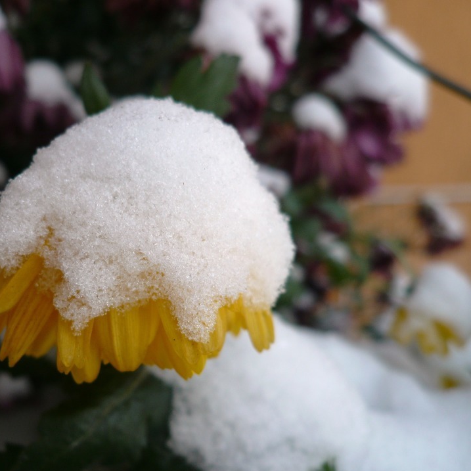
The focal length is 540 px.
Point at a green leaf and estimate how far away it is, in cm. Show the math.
Position in the image: (100, 425)
Opposite edges: (15, 470), (169, 389)
Apparent size = sqrt((169 - 15)**2 + (470 - 389)**2) = 174 px
Real size ~ 3.9 cm
Depth = focal length * real size / apparent size = 540 * 3.9 / 174 = 12.1 cm
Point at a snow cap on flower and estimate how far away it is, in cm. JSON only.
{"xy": [134, 244], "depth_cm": 9.9}
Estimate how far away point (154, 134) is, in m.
0.109
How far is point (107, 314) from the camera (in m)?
0.096
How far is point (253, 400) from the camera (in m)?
0.135
